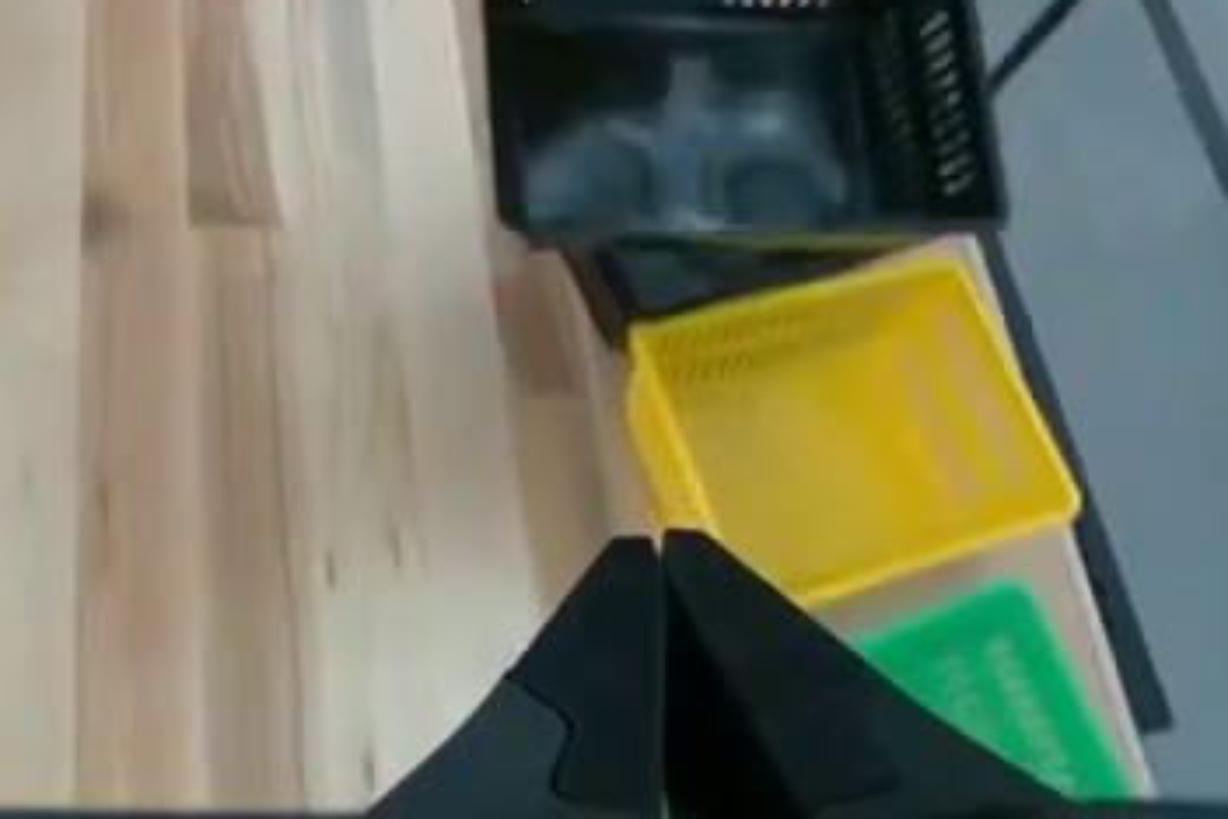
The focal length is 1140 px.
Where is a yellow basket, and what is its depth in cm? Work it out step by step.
Location: (834, 421)
Opposite edges: (796, 289), (891, 574)
Apparent span = √((891 − 796)² + (574 − 289)²) = 300 px
Real span ≈ 12.5 cm
Distance from the camera = focal length × real span / apparent span = 1140 × 12.5 / 300 = 47.5 cm
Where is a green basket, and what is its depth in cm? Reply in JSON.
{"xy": [974, 663], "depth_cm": 40.9}
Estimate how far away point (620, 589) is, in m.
0.090
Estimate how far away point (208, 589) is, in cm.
43.2
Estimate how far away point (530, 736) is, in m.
0.066
